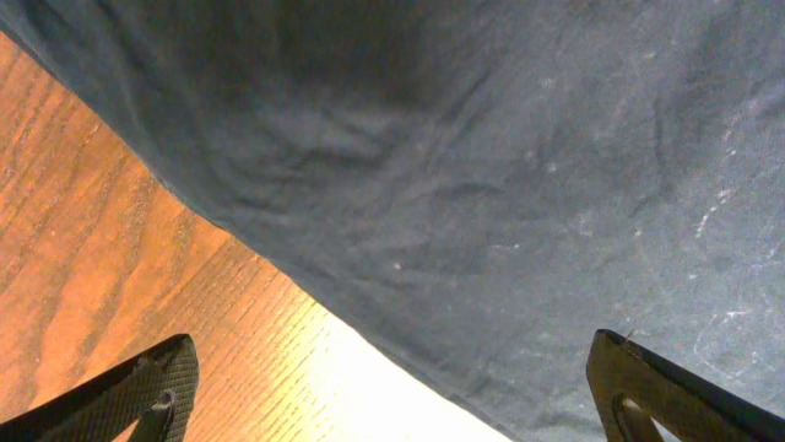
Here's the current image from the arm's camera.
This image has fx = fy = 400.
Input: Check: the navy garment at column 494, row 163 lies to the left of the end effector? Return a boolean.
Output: false
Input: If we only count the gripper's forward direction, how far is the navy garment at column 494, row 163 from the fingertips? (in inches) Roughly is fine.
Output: Looks like 4 inches.
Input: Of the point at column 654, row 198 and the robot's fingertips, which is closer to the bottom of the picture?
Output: The robot's fingertips are nearer the bottom of the picture than the point at column 654, row 198.
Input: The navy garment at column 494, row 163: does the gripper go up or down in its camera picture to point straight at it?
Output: Go up.
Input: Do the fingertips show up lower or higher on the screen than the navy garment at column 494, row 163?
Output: The fingertips are lower in the 2D image.
